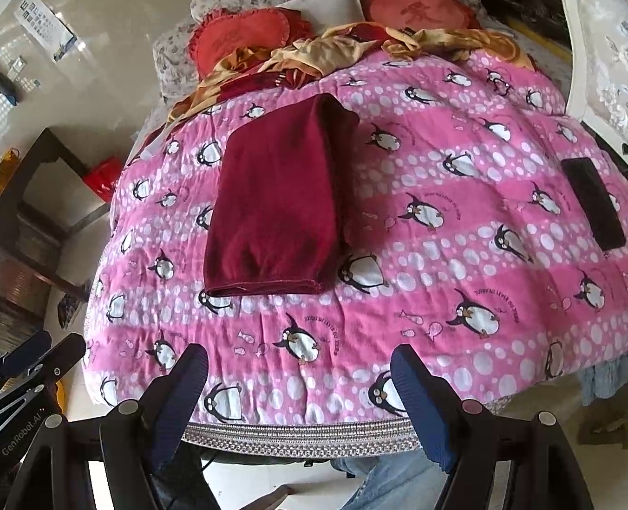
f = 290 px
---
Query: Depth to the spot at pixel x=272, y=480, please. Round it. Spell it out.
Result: twenty-five inches
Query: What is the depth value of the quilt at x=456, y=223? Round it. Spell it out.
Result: twelve inches
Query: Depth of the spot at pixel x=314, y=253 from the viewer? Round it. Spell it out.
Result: twelve inches
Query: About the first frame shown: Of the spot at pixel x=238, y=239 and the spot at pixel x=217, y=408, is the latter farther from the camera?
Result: no
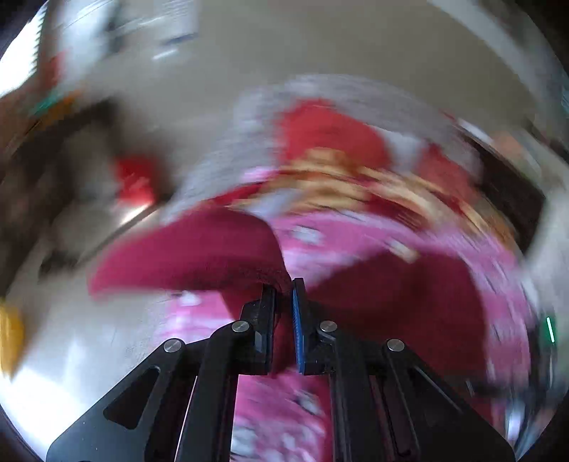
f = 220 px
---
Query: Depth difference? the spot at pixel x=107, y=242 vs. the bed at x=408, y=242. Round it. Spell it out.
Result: twenty-four inches
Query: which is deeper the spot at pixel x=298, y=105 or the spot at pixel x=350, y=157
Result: the spot at pixel x=298, y=105
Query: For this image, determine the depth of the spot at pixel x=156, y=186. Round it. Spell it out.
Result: fifty-one inches
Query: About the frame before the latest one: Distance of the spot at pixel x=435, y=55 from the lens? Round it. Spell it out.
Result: eighteen inches
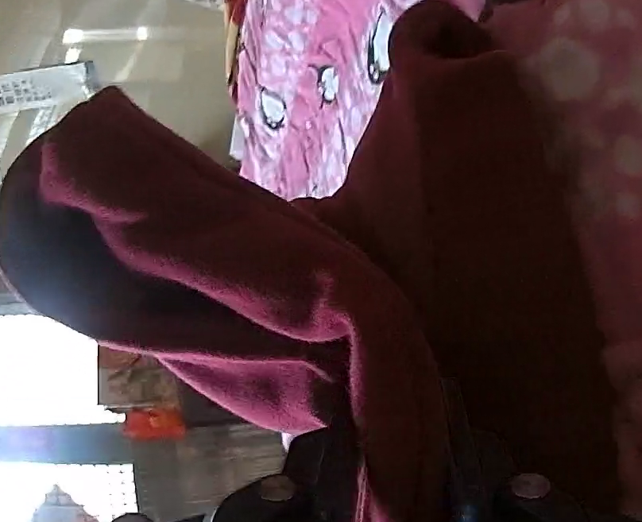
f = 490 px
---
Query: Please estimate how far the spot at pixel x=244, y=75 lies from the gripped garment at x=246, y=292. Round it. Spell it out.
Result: nineteen inches
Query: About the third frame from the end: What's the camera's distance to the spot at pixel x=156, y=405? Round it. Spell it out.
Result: three inches
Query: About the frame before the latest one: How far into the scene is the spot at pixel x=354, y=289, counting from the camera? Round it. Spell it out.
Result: twelve inches
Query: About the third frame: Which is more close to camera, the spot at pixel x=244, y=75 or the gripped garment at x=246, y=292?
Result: the gripped garment at x=246, y=292
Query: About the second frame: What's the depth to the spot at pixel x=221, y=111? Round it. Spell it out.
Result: forty inches
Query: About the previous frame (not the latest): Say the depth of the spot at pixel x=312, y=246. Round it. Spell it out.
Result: fourteen inches
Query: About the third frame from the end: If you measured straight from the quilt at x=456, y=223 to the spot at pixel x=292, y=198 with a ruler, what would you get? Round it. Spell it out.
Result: eight inches
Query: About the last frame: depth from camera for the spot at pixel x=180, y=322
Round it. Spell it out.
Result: five inches
